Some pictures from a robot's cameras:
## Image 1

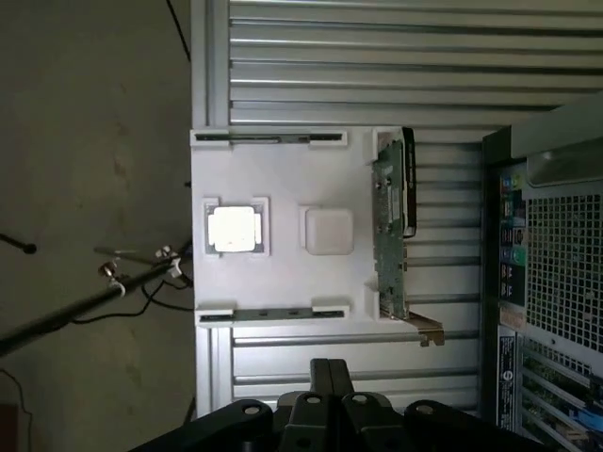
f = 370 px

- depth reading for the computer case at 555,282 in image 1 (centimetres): 29.7
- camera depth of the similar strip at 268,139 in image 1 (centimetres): 35.2
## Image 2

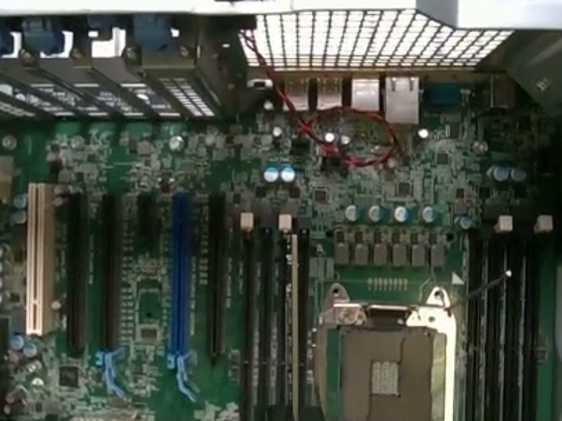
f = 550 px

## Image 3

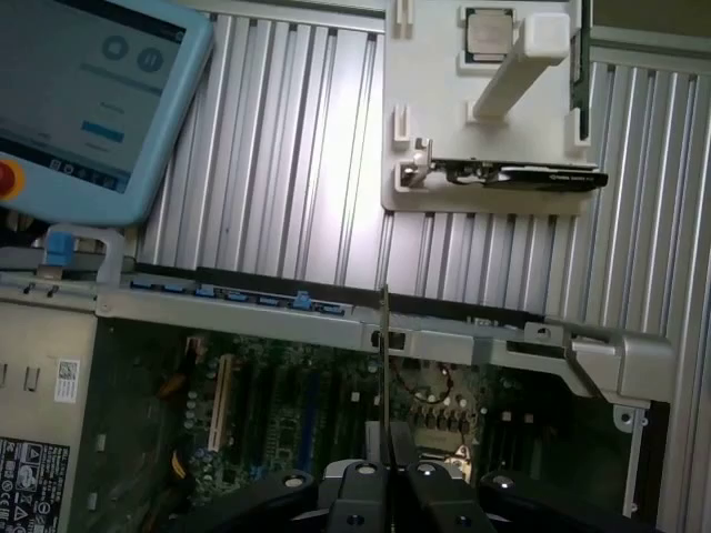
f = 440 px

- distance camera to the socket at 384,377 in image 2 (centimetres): 30.5
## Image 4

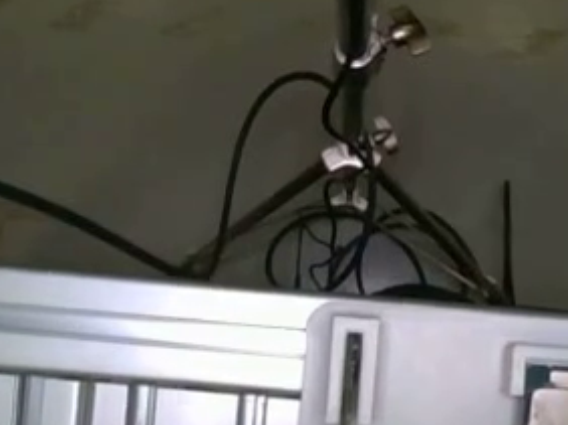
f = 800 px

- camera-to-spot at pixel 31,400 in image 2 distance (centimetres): 31.1
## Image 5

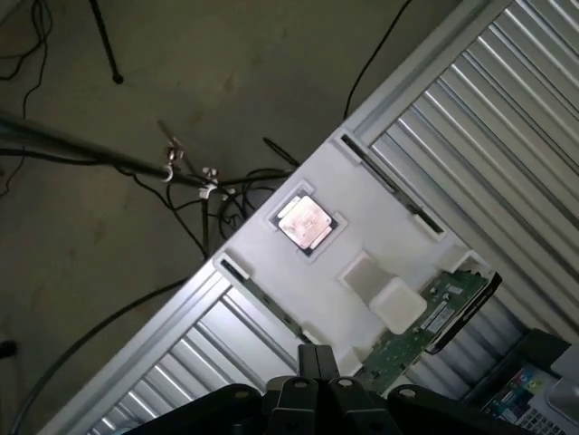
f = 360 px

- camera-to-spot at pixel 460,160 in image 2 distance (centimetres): 30.7
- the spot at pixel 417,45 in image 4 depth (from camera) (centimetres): 48.3
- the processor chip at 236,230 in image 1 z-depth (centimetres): 35.2
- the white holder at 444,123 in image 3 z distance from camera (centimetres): 42.1
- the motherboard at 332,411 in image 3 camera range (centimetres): 40.3
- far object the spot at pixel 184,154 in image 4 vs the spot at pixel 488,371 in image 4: spot at pixel 184,154 in image 4
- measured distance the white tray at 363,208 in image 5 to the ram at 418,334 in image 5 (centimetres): 13.1
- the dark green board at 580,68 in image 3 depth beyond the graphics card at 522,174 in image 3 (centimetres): 5.9
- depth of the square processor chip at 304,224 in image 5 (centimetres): 35.4
